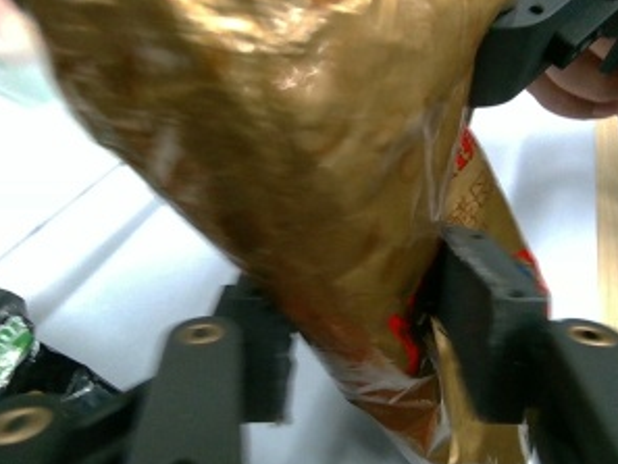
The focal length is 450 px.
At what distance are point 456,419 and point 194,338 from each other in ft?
0.20

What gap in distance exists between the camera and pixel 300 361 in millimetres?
165

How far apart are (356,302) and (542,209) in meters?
0.21

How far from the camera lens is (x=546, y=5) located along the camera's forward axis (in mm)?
87

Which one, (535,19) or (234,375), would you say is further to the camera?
(535,19)

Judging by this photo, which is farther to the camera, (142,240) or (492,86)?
(142,240)

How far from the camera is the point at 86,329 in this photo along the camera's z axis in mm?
157

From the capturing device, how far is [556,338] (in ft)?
0.22

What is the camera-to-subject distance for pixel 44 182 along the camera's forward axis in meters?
0.19

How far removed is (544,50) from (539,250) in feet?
0.48

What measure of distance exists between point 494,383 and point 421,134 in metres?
0.04

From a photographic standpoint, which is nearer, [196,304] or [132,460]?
[132,460]

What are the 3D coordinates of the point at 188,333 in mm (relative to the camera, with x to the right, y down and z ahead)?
(-19, 16, 70)

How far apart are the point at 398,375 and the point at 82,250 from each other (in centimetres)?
13.7

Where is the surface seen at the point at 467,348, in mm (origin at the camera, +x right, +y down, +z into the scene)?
(29, 21, 81)

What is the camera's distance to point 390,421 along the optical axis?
0.329 ft

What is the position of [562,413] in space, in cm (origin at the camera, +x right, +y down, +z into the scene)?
(3.5, 2.5, 6.0)

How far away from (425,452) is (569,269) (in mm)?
162

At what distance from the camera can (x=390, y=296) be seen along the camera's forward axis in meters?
0.08

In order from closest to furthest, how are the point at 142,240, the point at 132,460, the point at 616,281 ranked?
the point at 132,460, the point at 142,240, the point at 616,281

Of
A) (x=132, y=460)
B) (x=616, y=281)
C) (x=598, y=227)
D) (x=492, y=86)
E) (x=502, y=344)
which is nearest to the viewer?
(x=132, y=460)

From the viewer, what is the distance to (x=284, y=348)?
3.04 inches

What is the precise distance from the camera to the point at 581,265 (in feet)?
0.74
